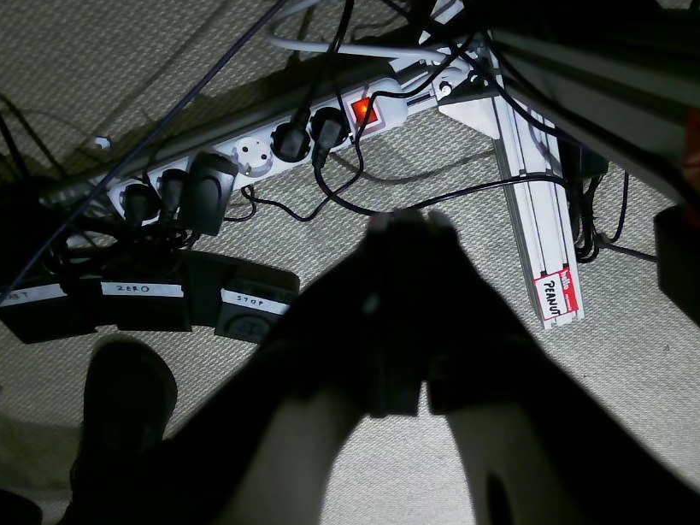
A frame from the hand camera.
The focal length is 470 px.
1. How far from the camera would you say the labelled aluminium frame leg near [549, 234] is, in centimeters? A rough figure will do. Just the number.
57
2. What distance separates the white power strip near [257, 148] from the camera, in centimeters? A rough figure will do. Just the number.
48
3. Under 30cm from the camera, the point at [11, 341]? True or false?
false
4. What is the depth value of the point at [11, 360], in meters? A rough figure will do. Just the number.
0.68
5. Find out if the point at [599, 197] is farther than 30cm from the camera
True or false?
true
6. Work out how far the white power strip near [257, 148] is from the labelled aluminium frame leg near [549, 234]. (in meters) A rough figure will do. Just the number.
0.37
